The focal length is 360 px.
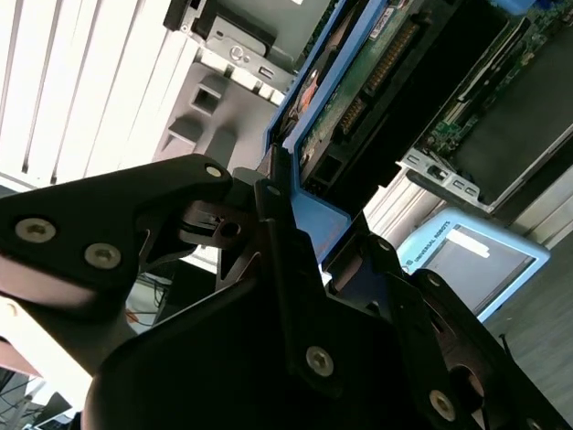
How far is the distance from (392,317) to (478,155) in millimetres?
400

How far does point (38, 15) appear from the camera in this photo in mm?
408

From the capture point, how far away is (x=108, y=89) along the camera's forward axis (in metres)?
0.453

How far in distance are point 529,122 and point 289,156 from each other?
334mm

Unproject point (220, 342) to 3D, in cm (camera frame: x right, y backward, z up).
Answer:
(-1.2, -6.7, -2.4)

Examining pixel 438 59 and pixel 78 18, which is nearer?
pixel 438 59

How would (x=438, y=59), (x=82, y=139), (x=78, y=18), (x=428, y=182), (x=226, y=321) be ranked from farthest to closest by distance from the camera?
1. (x=82, y=139)
2. (x=78, y=18)
3. (x=428, y=182)
4. (x=438, y=59)
5. (x=226, y=321)

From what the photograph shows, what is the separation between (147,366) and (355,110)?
0.101m

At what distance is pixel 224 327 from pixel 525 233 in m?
0.641

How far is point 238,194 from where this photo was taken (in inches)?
4.47

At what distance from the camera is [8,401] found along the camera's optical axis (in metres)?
2.031

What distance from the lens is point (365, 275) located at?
11.7 centimetres

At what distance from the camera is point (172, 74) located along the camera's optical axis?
444 mm

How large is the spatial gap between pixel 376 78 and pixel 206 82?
0.341m

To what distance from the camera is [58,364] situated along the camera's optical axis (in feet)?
0.211

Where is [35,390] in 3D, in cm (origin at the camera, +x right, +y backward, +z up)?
(-135.9, -193.4, -94.7)

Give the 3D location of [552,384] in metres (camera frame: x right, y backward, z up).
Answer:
(1.605, -2.181, -1.024)

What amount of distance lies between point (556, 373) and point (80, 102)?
2.716 meters

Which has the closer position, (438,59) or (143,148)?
(438,59)

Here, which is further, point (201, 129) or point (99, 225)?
point (201, 129)

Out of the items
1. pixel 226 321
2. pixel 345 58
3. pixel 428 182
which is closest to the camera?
pixel 226 321

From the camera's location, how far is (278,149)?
154 millimetres

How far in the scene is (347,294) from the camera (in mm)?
122
